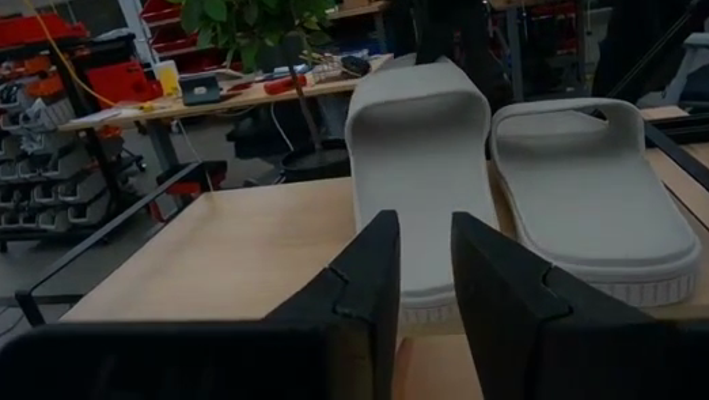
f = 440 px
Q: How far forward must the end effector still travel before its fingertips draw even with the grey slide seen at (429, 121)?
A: Around 19.5 centimeters
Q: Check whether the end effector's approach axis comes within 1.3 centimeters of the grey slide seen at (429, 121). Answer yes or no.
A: No
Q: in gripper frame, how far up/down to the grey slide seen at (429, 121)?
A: 2.3 centimeters down
